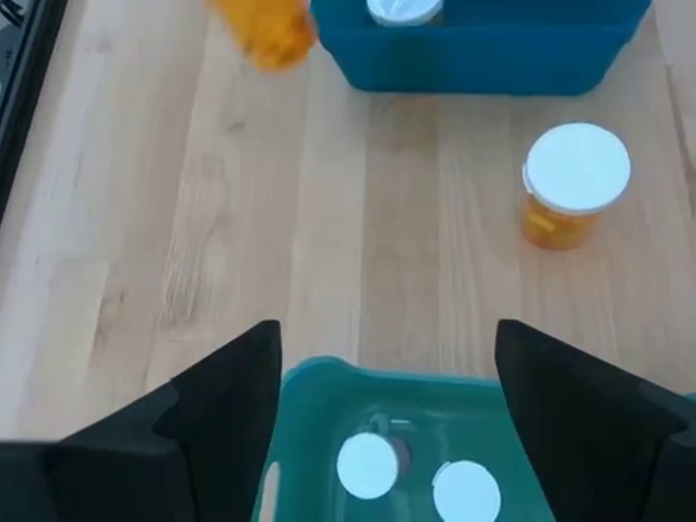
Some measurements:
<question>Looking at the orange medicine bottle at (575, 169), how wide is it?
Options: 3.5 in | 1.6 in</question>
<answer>1.6 in</answer>
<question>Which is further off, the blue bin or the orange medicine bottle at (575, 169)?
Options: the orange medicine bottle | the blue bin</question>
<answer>the blue bin</answer>
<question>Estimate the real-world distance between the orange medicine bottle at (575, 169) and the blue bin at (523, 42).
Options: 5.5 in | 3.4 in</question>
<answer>3.4 in</answer>
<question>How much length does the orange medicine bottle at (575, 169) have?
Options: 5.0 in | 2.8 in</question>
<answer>2.8 in</answer>
